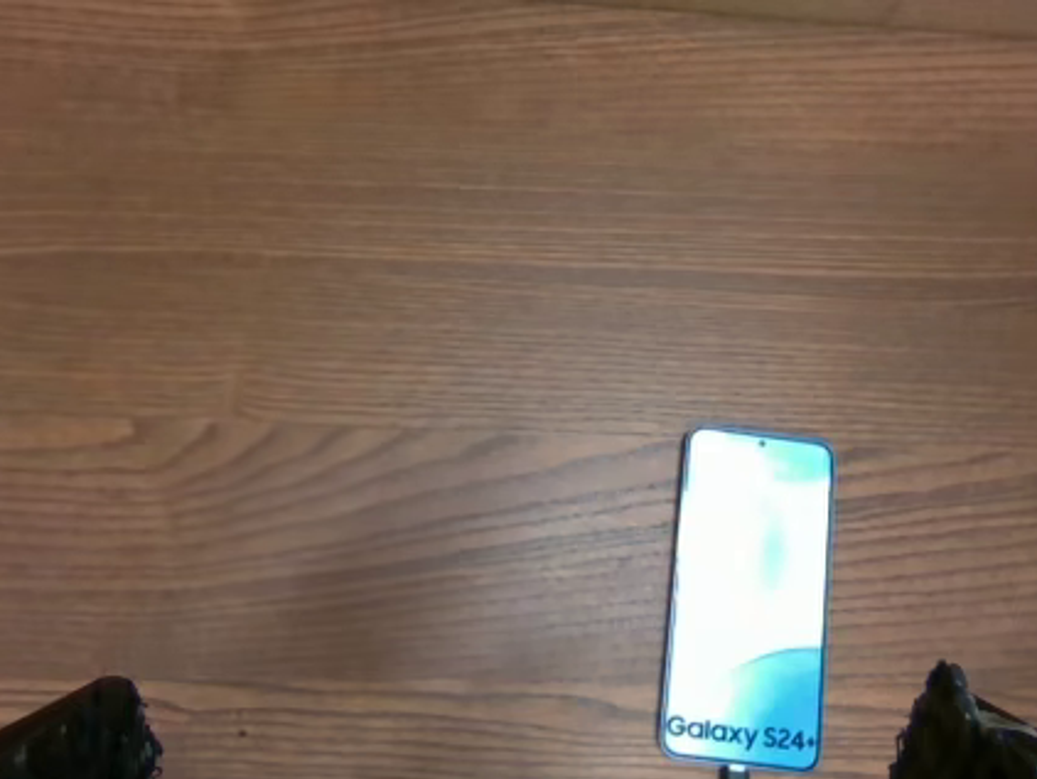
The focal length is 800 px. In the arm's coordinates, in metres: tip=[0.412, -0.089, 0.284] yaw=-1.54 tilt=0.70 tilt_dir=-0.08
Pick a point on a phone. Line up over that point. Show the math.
Phone: at (753, 532)
Spot straight below the gripper: (479, 660)
Gap right in the image ~ 0.132 m
Gap up in the image ~ 0.062 m
Image right, in the arm's axes = (cos(yaw), sin(yaw)) = (cos(-1.54), sin(-1.54)) = (0.031, -1.000)
Image up, in the arm's axes = (-sin(yaw), cos(yaw)) = (1.000, 0.031)
Move = gap right * image right + gap up * image up = 0.132 * (0.031, -1.000) + 0.062 * (1.000, 0.031) = (0.066, -0.130) m
Target = tip + move = (0.412, -0.089) + (0.066, -0.130) = (0.478, -0.219) m
Length of the move = sqrt(0.066**2 + (-0.130)**2) = 0.146 m
Already lined up (within 0.02 m)? 0.146 >= 0.02, so no
